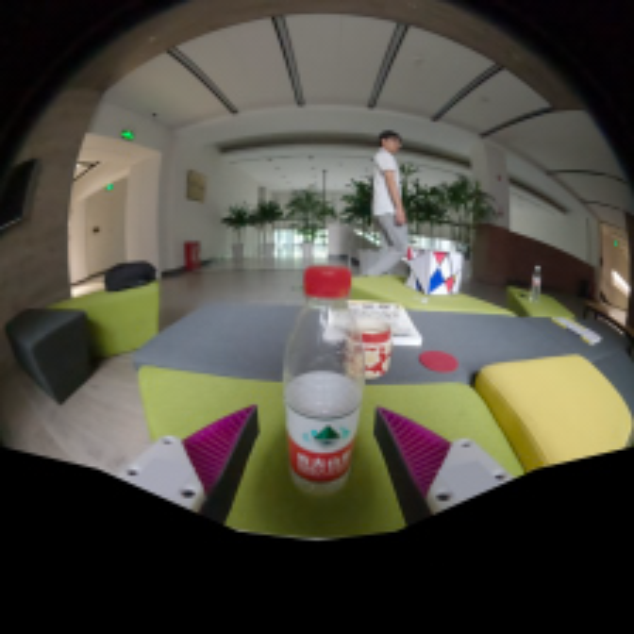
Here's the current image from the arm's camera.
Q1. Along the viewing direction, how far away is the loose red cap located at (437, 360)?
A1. 487 millimetres.

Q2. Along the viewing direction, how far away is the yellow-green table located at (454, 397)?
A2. 365 millimetres.

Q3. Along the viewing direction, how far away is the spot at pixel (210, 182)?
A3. 5029 millimetres.

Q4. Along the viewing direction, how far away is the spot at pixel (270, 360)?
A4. 498 millimetres.

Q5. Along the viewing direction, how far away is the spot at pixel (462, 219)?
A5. 3893 millimetres.

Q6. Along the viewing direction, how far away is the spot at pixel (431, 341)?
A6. 596 millimetres.

